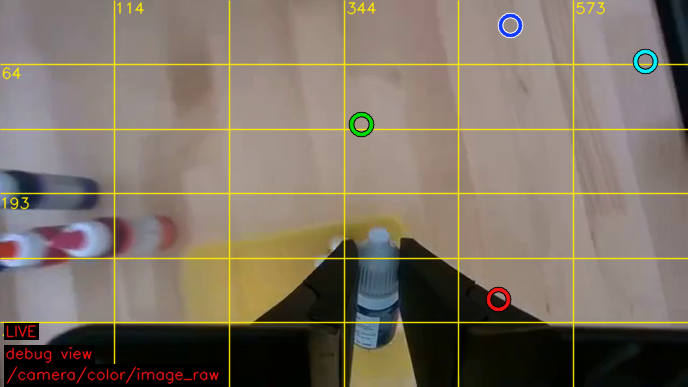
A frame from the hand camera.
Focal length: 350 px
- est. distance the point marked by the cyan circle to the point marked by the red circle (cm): 36
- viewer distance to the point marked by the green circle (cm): 34
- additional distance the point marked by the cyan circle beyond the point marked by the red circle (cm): 24
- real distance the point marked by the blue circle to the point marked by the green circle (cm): 17
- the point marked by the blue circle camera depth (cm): 32
